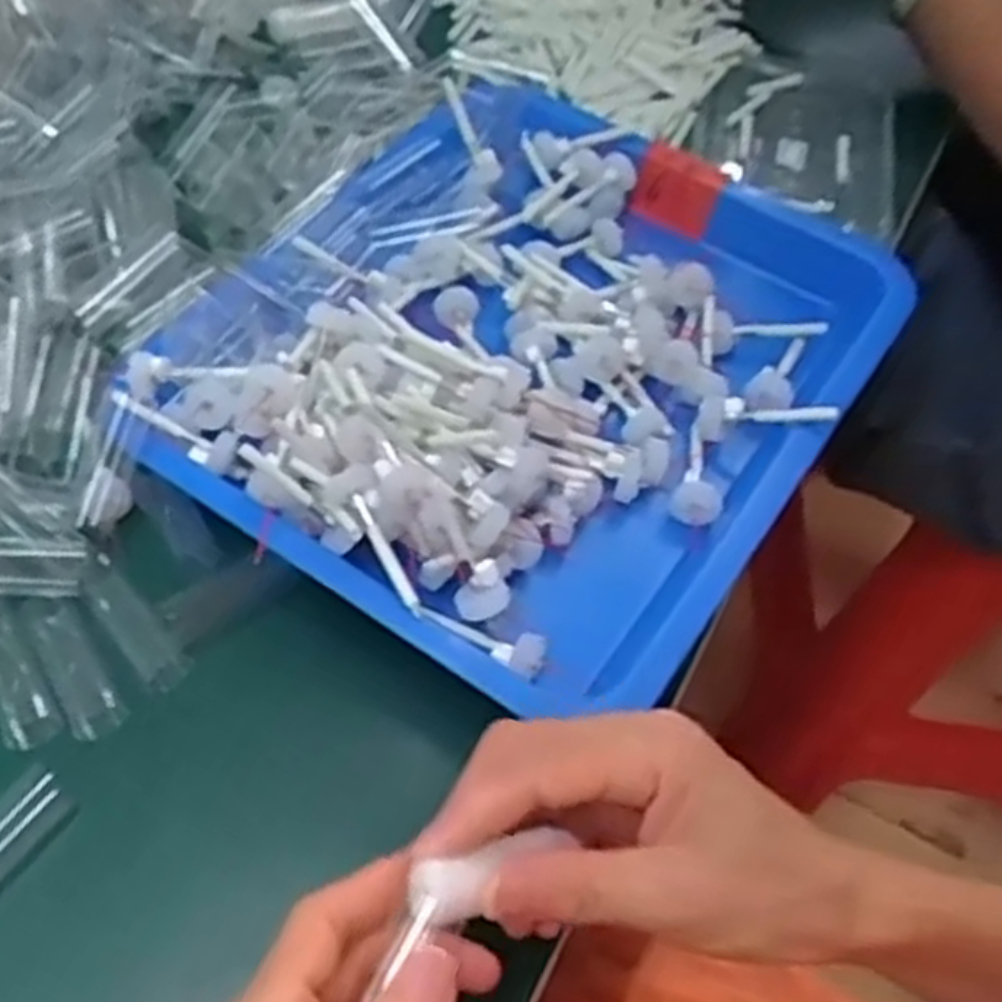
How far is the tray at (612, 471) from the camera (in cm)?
52.6
